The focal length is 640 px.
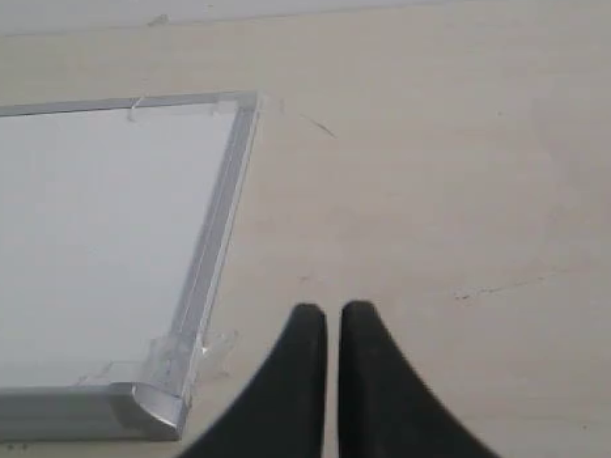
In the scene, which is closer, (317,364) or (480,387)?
(317,364)

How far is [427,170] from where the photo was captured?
0.421 meters

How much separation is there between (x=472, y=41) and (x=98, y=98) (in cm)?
32.7

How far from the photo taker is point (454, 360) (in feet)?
1.012

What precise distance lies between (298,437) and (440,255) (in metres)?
0.295

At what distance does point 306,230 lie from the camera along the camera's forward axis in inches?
15.42

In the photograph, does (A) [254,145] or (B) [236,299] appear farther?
(A) [254,145]

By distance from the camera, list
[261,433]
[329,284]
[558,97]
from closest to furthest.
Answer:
[261,433] → [329,284] → [558,97]

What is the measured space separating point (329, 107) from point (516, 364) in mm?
262

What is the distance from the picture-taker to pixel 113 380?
0.327 m

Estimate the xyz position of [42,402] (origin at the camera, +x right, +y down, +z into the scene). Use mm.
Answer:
(-111, 72, 287)

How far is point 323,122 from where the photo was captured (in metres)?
0.481

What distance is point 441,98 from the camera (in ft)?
1.589

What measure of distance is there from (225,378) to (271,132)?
0.214m

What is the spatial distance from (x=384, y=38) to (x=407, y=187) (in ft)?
0.731

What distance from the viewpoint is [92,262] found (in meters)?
0.396

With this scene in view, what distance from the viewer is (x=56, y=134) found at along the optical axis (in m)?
0.517

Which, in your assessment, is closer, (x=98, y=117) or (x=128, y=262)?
(x=128, y=262)

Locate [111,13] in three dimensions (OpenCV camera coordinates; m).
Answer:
(-0.200, -0.223, 0.665)

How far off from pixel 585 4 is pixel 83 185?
0.464 m

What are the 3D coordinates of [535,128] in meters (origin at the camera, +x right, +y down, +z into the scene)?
(0.160, -0.069, 0.439)

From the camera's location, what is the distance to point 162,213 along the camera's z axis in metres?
0.423

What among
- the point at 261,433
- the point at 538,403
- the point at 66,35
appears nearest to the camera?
the point at 261,433
